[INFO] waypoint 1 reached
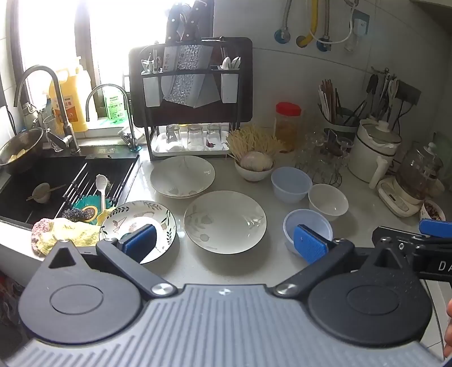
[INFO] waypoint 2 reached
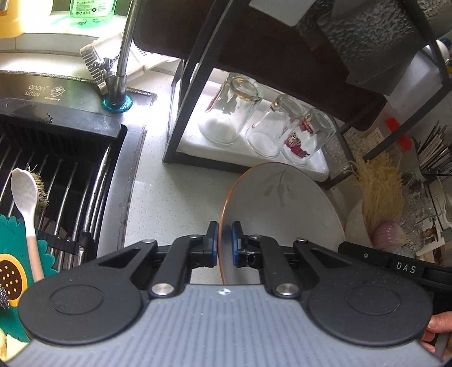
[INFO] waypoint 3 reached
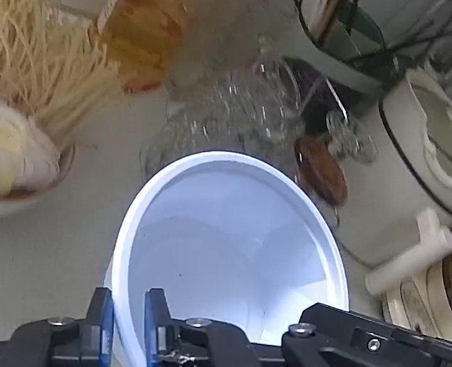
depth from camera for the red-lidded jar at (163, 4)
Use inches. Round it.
17

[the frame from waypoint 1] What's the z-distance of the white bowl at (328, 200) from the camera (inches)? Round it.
22

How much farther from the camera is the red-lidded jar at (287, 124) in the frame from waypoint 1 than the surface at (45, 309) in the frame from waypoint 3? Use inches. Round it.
17

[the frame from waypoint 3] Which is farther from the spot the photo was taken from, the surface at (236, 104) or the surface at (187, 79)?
surface at (187, 79)

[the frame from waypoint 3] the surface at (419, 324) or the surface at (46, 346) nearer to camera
surface at (46, 346)

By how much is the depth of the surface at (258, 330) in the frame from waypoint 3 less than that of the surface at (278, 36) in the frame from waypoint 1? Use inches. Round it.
15

